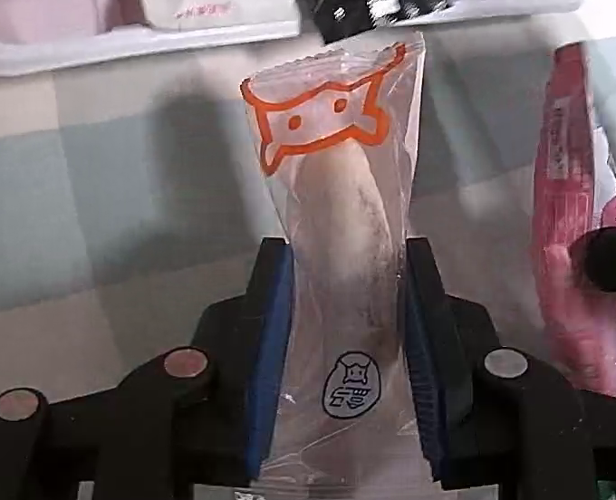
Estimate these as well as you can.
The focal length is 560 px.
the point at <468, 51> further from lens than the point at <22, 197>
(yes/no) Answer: Yes
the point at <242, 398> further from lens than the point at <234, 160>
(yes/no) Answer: No
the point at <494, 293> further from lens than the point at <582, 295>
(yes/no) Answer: Yes
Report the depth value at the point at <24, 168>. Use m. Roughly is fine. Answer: 0.18
